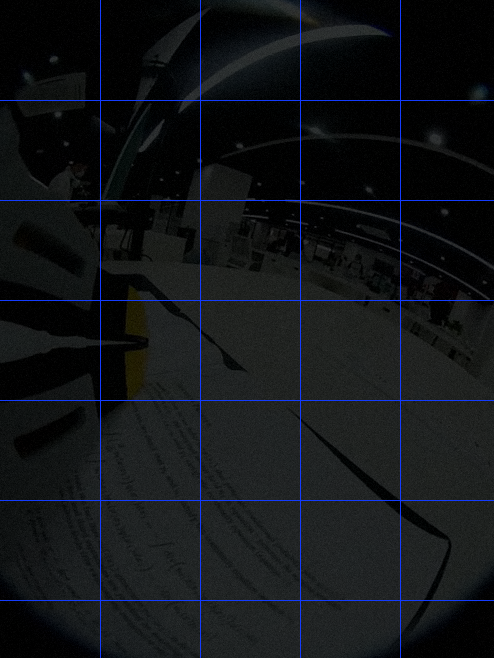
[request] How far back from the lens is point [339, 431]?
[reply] approx. 118 mm
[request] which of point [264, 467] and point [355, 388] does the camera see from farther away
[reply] point [355, 388]
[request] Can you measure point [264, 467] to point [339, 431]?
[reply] approx. 66 mm
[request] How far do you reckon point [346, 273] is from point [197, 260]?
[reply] approx. 3862 mm
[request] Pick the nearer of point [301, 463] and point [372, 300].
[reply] point [301, 463]
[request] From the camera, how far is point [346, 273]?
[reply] approx. 5110 mm
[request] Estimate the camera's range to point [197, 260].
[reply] approx. 3656 mm
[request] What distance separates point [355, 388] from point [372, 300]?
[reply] approx. 2058 mm
